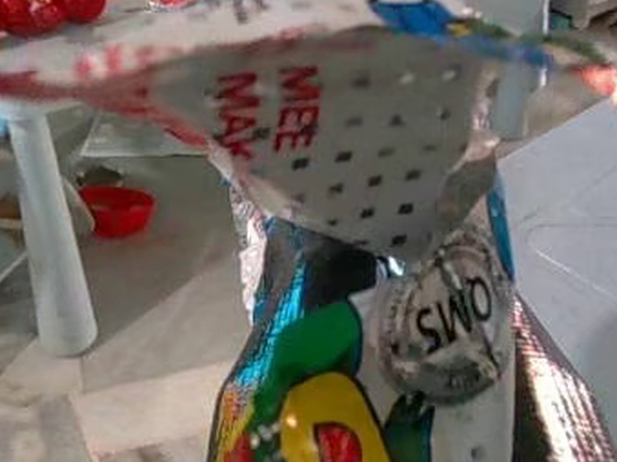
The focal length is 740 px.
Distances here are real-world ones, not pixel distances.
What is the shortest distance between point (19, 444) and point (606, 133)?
1002mm

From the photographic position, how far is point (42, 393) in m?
1.139

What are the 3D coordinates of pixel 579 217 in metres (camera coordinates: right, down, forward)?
(0.093, -0.005, 0.252)

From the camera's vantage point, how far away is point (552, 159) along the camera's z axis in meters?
0.278

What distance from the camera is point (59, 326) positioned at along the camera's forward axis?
3.774ft

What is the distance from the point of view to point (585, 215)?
0.252 m

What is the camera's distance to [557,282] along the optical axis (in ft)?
0.742

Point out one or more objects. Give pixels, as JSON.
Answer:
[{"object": "snack wrapper", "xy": [363, 322]}]

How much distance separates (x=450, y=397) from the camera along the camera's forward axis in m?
0.060

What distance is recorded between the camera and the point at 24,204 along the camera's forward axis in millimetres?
1014

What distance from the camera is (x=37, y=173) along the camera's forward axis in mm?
986

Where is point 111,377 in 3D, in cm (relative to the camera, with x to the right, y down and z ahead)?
(-30.1, 22.1, 116.2)
